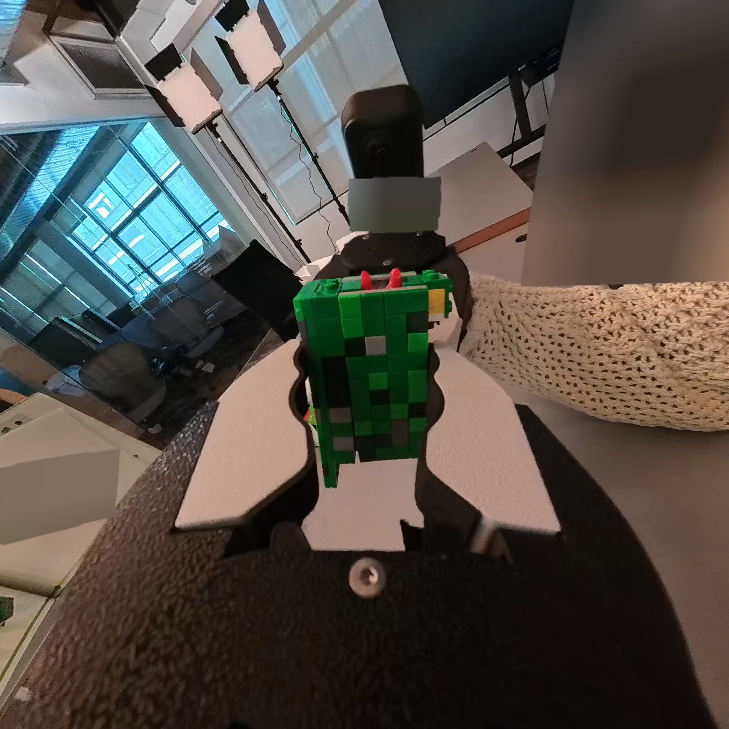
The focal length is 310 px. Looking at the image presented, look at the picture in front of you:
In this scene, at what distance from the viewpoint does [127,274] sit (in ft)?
15.635

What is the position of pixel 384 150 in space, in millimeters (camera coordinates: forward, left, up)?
(177, -11, 123)

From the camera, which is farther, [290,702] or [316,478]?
[316,478]

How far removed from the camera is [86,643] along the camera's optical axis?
45 mm

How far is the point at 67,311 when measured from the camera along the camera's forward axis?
452.5cm

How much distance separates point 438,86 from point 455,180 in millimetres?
1458

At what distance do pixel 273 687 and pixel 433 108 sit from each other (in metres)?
2.957

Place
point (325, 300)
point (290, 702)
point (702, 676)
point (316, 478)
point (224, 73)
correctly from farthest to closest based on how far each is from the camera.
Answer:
1. point (224, 73)
2. point (702, 676)
3. point (325, 300)
4. point (316, 478)
5. point (290, 702)

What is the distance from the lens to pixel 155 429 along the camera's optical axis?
2.809 m

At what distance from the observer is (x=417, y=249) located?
210mm

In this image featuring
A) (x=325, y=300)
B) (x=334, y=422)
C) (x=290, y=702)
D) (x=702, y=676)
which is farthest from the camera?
(x=702, y=676)

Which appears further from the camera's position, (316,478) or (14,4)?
(14,4)

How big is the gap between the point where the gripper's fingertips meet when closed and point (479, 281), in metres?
0.172

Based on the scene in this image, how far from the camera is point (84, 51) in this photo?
2.702 m

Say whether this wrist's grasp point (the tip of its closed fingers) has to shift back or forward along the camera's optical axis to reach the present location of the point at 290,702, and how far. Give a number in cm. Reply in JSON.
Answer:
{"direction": "back", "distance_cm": 10.6}

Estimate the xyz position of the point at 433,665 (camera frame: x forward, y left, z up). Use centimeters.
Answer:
(4.1, -0.9, -4.0)

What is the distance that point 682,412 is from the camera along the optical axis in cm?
25.0

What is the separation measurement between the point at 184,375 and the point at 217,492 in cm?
395.2

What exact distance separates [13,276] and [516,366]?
640.2 centimetres

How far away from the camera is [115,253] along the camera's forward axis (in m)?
4.651

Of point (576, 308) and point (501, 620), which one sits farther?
point (576, 308)

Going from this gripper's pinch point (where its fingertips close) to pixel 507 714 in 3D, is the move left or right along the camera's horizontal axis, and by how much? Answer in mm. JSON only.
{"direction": "right", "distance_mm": 17}

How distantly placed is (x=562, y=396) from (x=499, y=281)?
118mm

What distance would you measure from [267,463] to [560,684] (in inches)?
2.42

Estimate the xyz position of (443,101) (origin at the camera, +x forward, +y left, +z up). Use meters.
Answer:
(2.204, -0.570, 1.894)

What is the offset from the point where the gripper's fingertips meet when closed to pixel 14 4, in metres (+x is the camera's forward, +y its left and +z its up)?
(1.723, 2.136, 2.187)

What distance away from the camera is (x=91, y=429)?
41.8 cm
